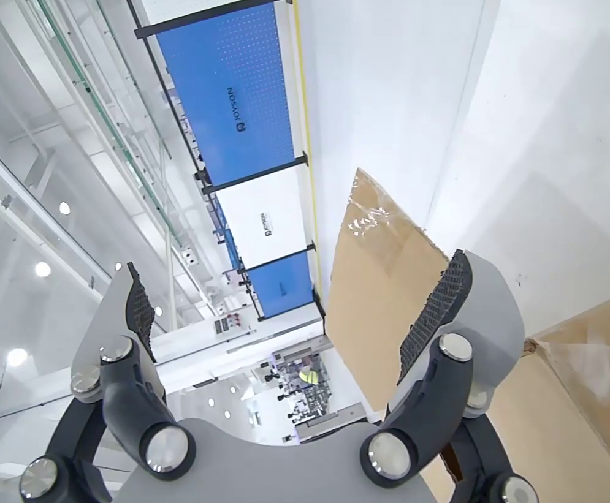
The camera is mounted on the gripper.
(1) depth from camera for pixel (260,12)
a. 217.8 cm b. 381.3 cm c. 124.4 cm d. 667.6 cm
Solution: a.
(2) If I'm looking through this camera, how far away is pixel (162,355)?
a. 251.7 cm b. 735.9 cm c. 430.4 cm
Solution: c.
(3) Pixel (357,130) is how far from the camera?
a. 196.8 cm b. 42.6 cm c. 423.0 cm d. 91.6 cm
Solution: a.
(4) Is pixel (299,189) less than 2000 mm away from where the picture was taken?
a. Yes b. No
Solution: b.
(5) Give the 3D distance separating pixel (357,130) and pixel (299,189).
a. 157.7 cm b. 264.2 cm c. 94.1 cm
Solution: a.
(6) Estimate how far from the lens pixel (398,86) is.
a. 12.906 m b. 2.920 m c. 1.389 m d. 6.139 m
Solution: c.
